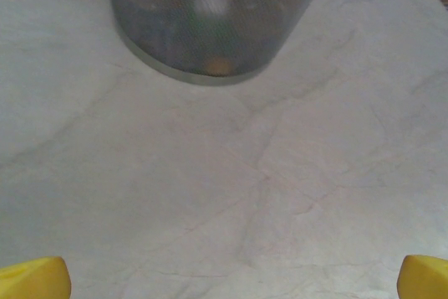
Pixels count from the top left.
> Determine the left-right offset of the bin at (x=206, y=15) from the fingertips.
For the bin at (x=206, y=15): 0.023 m to the left.
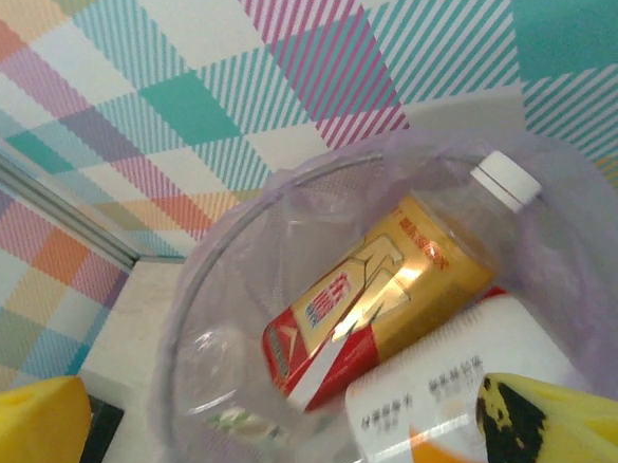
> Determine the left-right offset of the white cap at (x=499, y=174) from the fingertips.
For the white cap at (x=499, y=174): 0.111 m to the right.
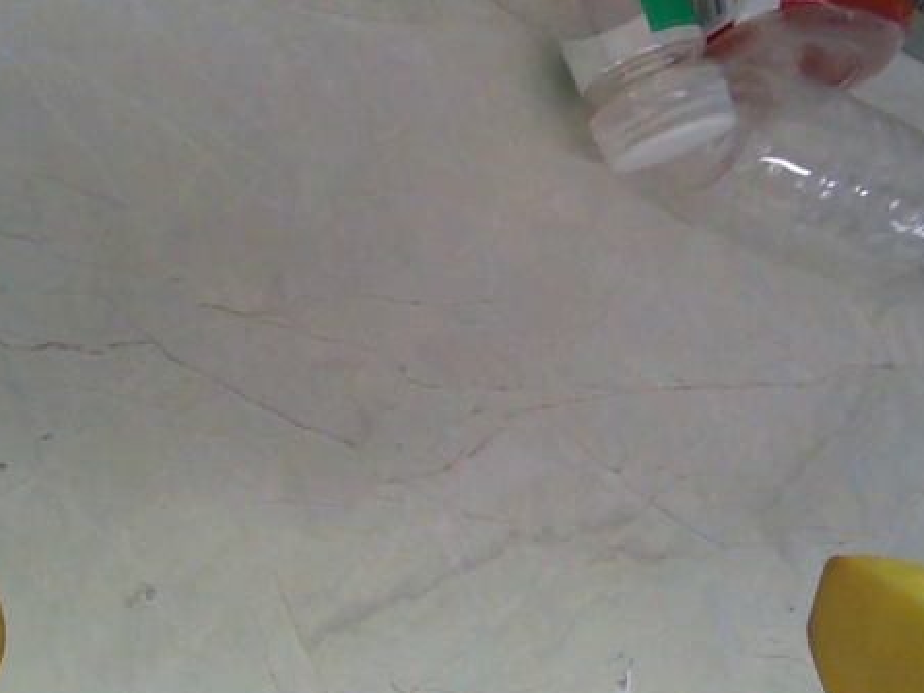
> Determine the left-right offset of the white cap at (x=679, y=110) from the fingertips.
For the white cap at (x=679, y=110): 0.079 m to the right.
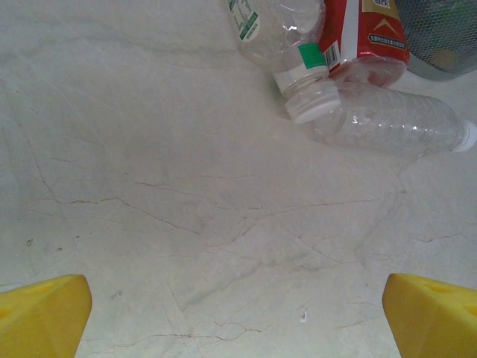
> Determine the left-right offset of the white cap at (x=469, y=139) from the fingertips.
For the white cap at (x=469, y=139): 0.220 m to the right.
